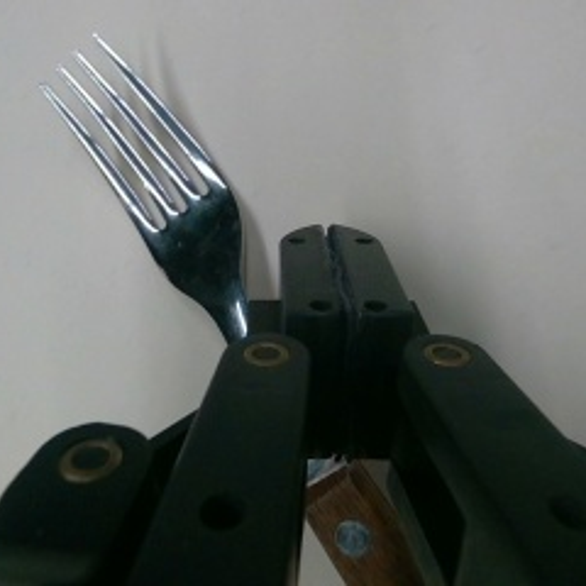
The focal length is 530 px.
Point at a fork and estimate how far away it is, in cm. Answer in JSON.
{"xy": [184, 213], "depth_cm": 12.2}
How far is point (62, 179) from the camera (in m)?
0.14
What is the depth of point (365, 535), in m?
0.08
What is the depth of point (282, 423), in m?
0.06
